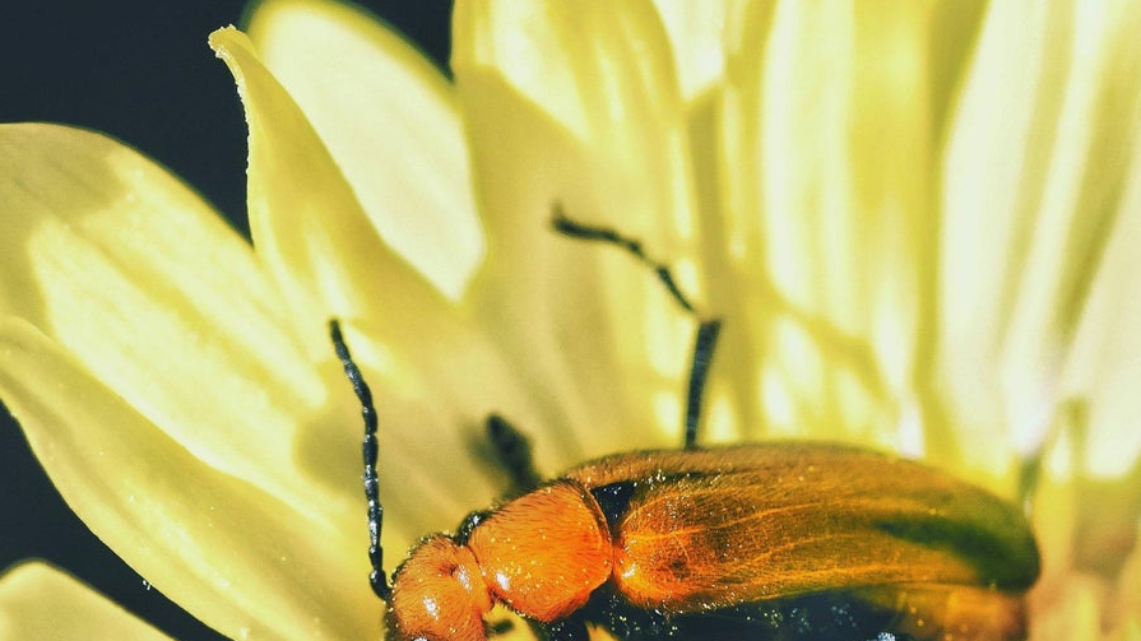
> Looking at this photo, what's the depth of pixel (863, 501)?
About 1.9 in.
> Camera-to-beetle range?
About 1.9 in.
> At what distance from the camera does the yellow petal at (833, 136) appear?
About 2.0 in.
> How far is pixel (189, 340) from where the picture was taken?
About 1.9 in.
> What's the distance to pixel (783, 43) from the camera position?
About 2.0 in.
